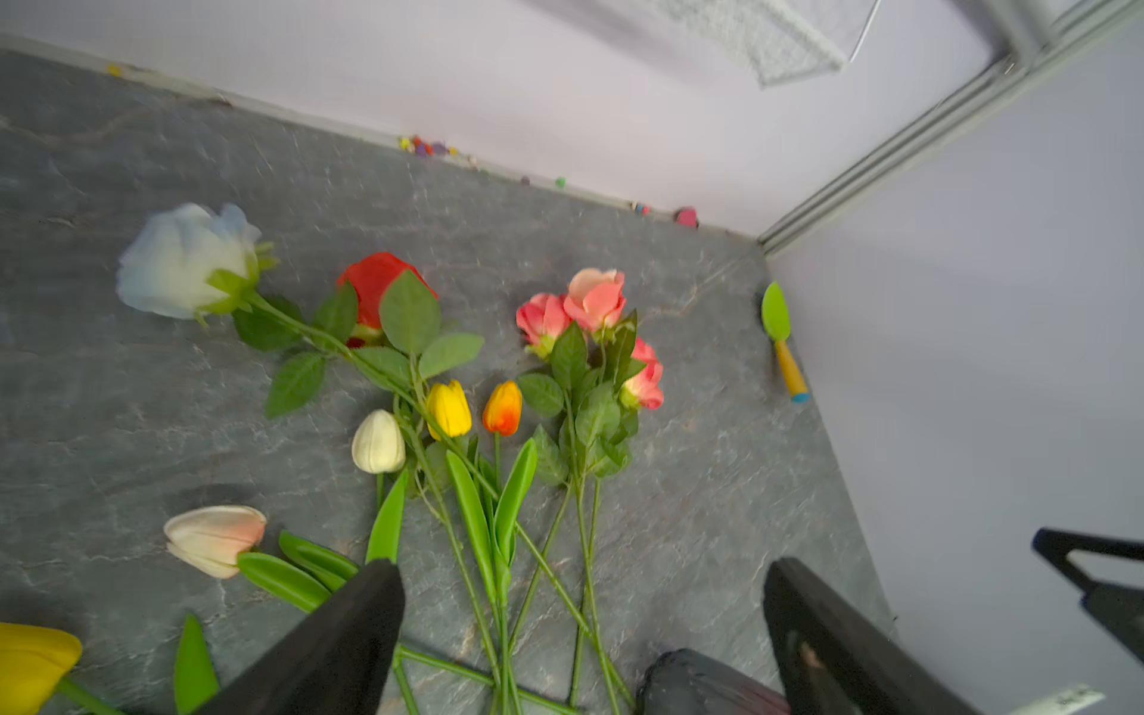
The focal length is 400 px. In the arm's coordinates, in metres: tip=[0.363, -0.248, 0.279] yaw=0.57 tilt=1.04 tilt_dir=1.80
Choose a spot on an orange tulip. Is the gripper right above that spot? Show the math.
Orange tulip: at (502, 410)
Going straight down, the gripper lands at: (397, 577)
Gap right in the image: about 0.059 m
Gap up in the image: about 0.123 m
Image right, in the arm's axes = (cos(yaw), sin(yaw)) = (cos(0.57), sin(0.57)) = (0.842, 0.540)
Image up, in the arm's axes = (-sin(yaw), cos(yaw)) = (-0.540, 0.842)
Move = gap right * image right + gap up * image up = 0.059 * (0.842, 0.540) + 0.123 * (-0.540, 0.842) = (-0.017, 0.135) m
New position = tip + move = (0.363, -0.248) + (-0.017, 0.135) = (0.346, -0.113) m
Length of the move = sqrt((-0.017)^2 + 0.135^2) = 0.136 m
Lined up (within 0.02 m)? 0.136 >= 0.02, so no
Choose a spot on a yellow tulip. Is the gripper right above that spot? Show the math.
Yellow tulip: at (450, 413)
Going straight down, the gripper lands at: (397, 577)
Gap right in the image: about 0.014 m
Gap up in the image: about 0.112 m
Image right, in the arm's axes = (cos(yaw), sin(yaw)) = (cos(0.57), sin(0.57)) = (0.842, 0.540)
Image up, in the arm's axes = (-sin(yaw), cos(yaw)) = (-0.540, 0.842)
Move = gap right * image right + gap up * image up = 0.014 * (0.842, 0.540) + 0.112 * (-0.540, 0.842) = (-0.049, 0.102) m
New position = tip + move = (0.363, -0.248) + (-0.049, 0.102) = (0.314, -0.146) m
Length of the move = sqrt((-0.049)^2 + 0.102^2) = 0.113 m
Lined up (within 0.02 m)? 0.113 >= 0.02, so no
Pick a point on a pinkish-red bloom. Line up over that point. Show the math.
Pinkish-red bloom: at (593, 301)
Going straight down, the gripper lands at: (397, 577)
Gap right in the image: about 0.131 m
Gap up in the image: about 0.233 m
Image right, in the arm's axes = (cos(yaw), sin(yaw)) = (cos(0.57), sin(0.57)) = (0.842, 0.540)
Image up, in the arm's axes = (-sin(yaw), cos(yaw)) = (-0.540, 0.842)
Move = gap right * image right + gap up * image up = 0.131 * (0.842, 0.540) + 0.233 * (-0.540, 0.842) = (-0.016, 0.267) m
New position = tip + move = (0.363, -0.248) + (-0.016, 0.267) = (0.347, 0.019) m
Length of the move = sqrt((-0.016)^2 + 0.267^2) = 0.267 m
Lined up before moving (within 0.02 m)? 0.267 >= 0.02, so no
